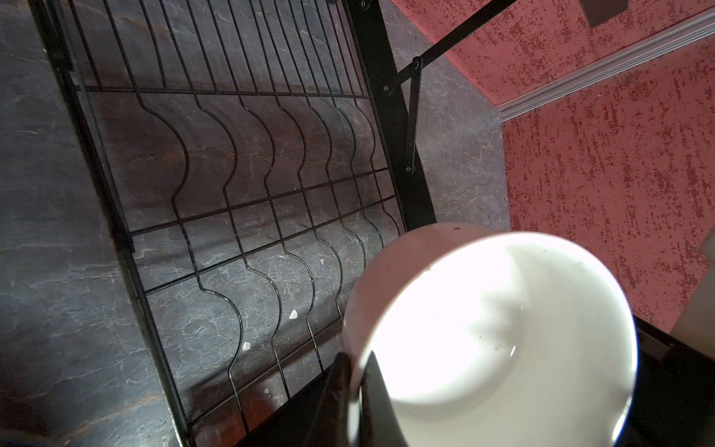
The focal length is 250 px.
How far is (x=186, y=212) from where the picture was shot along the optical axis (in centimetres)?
20.2

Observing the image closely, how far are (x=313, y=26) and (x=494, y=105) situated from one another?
0.644 m

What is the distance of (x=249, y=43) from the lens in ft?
0.824

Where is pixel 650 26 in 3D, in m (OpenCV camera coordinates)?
(0.594, -0.367, 0.504)

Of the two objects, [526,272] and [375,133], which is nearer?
[526,272]

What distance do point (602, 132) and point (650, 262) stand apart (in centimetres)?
28.2

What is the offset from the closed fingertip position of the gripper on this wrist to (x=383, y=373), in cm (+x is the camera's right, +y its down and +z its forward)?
(1.4, 1.5, 2.4)

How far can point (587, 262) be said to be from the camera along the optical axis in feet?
0.279

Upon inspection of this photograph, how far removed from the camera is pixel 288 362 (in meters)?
0.242

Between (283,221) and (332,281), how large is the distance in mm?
84

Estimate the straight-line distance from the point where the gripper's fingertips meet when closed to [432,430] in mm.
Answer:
63

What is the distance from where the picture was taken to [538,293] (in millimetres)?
115

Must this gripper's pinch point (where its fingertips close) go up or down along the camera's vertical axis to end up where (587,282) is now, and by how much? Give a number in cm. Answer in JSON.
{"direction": "up", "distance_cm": 3.0}

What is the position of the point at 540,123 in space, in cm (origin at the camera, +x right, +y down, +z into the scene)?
(50.9, -25.0, 68.4)

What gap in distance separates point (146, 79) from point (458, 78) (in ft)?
1.907

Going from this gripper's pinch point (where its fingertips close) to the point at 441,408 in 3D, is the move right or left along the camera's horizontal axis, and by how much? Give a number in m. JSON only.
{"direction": "right", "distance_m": 0.045}

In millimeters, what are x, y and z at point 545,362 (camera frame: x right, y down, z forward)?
(89, 61, 117)

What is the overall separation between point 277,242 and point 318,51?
0.750 ft

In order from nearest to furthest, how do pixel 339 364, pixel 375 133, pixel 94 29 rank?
pixel 339 364
pixel 94 29
pixel 375 133

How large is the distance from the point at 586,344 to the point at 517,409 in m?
0.043

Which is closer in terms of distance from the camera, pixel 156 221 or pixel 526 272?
pixel 526 272

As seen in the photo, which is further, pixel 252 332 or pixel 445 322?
pixel 252 332

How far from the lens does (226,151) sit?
0.227 meters

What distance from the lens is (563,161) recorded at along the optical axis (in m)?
0.634

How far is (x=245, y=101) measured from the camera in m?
0.242

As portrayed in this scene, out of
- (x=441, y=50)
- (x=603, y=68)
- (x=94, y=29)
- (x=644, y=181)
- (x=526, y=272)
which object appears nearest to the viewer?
(x=526, y=272)

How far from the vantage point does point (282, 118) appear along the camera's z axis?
26.5cm
